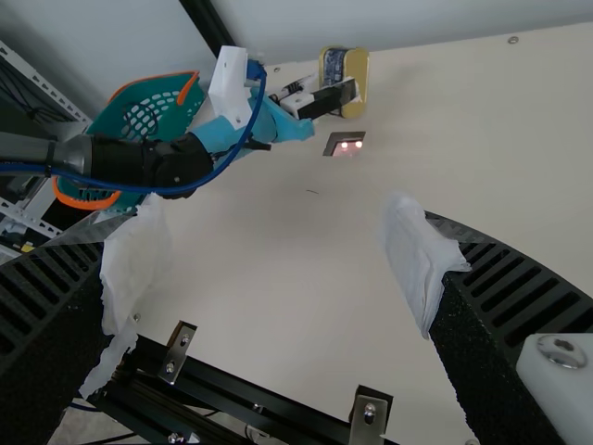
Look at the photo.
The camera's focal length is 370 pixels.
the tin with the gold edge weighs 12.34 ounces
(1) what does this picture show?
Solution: a robot arm reaching over a pale table toward a gold-edged tin, with a teal and orange basket off to the side.
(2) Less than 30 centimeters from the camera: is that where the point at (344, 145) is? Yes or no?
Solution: No
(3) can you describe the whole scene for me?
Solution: a pale work surface is seen from above, with a black and light blue robot arm reaching in from the left and a blue cable running along it. near the arm's tip are a gold-edged tin and a few small items, and a teal basket with orange trim sits at the left. two dark ridged gripper fingers with white wrapping on them frame the lower part of the view.
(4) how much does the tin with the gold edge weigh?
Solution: 12.34 ounces
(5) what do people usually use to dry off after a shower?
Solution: a towel
